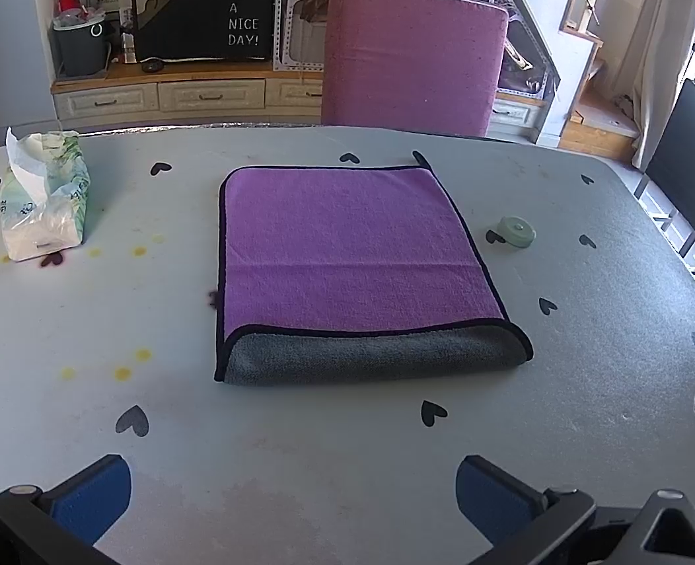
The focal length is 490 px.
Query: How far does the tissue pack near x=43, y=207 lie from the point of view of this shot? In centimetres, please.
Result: 43.4 cm
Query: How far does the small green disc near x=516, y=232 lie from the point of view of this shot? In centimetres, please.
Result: 59.3 cm
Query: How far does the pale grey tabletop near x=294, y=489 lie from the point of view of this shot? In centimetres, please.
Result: 34.3 cm
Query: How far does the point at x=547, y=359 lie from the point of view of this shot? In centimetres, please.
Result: 47.6 cm
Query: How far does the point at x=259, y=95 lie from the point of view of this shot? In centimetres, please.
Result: 208.3 cm
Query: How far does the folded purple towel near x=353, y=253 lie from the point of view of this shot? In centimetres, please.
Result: 52.7 cm
